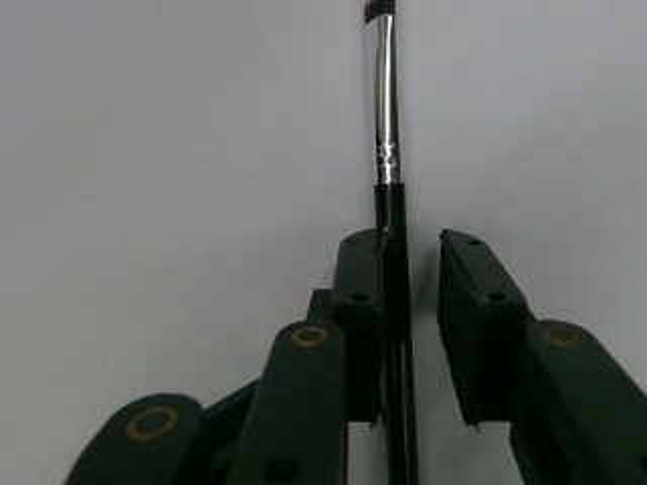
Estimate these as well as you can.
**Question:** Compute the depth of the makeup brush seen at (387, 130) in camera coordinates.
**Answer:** Approx. 107 millimeters.

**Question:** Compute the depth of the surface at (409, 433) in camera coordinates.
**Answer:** Approx. 98 millimeters.

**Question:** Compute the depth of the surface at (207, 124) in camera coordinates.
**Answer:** Approx. 113 millimeters.

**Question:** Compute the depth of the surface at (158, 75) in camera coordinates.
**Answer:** Approx. 114 millimeters.

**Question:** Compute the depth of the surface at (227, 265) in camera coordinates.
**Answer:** Approx. 113 millimeters.

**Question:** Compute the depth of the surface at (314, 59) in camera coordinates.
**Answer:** Approx. 111 millimeters.

